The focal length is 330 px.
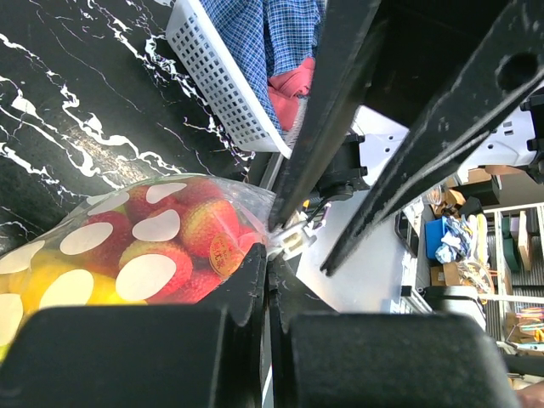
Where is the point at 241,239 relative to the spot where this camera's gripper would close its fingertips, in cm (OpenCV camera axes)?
(-1.6, -0.1, 3.6)

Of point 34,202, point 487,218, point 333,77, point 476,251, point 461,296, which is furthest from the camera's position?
point 487,218

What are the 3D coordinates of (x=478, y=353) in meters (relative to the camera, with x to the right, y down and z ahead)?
(0.021, 0.015, 0.033)

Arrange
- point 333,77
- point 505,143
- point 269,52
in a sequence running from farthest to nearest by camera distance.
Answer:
point 269,52, point 505,143, point 333,77

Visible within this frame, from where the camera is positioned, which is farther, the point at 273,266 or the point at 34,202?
the point at 34,202

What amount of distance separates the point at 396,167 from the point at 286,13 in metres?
0.38

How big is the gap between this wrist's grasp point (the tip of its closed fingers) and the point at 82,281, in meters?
0.10

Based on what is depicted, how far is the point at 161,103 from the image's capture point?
417 mm

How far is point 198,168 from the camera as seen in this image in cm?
44.4

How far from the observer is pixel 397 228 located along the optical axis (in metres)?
0.87

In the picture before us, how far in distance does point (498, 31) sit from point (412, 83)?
0.05 meters

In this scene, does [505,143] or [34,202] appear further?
[505,143]

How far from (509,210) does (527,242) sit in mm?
456

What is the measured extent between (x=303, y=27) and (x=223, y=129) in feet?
0.57

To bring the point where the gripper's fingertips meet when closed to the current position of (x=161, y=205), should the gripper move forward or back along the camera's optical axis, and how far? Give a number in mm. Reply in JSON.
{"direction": "forward", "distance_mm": 63}

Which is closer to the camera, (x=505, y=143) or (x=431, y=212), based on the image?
(x=505, y=143)

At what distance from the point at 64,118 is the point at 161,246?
0.24 m

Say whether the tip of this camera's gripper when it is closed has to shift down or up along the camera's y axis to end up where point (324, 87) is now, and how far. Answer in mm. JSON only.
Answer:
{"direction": "up", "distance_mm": 57}

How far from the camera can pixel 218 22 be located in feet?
1.42

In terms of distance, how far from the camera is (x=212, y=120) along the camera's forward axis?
0.47 m

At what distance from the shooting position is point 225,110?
447 mm

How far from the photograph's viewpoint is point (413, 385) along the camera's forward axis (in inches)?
1.21

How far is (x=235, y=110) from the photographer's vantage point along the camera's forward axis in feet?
1.41

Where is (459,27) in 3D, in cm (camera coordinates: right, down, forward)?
(5.9, -5.7, 10.4)

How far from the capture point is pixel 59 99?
0.33 meters

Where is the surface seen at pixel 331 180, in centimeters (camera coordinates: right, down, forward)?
(8.3, -3.7, 46.8)

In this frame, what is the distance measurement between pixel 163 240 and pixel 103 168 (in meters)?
0.21
